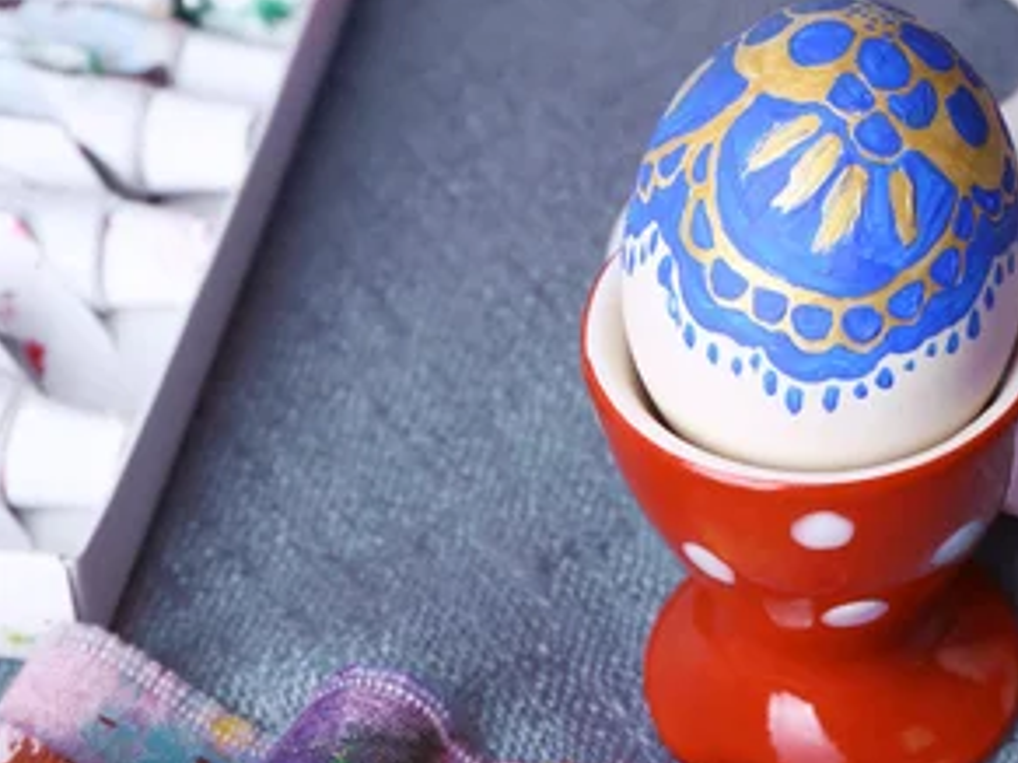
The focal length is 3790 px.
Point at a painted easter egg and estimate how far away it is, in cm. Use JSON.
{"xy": [827, 243], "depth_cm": 37.8}
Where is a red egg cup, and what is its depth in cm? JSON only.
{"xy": [827, 596], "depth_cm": 40.5}
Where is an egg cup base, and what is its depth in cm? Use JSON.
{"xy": [841, 698], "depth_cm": 42.4}
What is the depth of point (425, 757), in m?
0.427
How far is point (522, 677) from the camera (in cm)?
44.3
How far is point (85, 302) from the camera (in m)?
0.482
